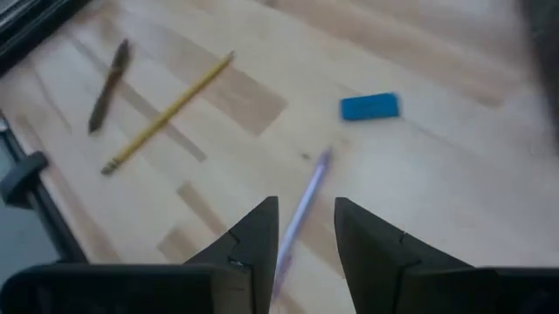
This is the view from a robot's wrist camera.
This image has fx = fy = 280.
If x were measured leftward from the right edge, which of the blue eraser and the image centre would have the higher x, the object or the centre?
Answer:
the centre
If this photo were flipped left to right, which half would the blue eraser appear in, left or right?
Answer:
left
